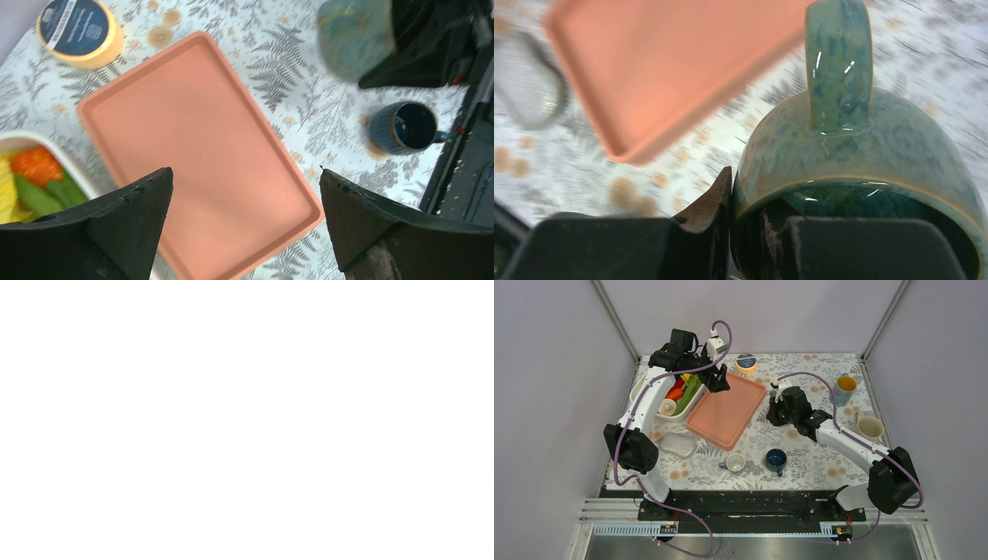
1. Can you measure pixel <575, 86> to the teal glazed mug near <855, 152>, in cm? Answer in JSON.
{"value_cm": 33.1}
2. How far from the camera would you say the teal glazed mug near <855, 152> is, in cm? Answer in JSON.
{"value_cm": 8.1}
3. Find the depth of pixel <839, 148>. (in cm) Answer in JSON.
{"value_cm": 8.2}
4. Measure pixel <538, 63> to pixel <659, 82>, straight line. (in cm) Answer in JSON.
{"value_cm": 19.3}
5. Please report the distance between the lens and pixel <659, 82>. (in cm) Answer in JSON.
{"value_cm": 29.8}
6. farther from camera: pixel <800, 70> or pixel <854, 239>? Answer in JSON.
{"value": "pixel <800, 70>"}
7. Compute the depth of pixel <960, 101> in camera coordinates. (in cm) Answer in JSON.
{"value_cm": 24.2}
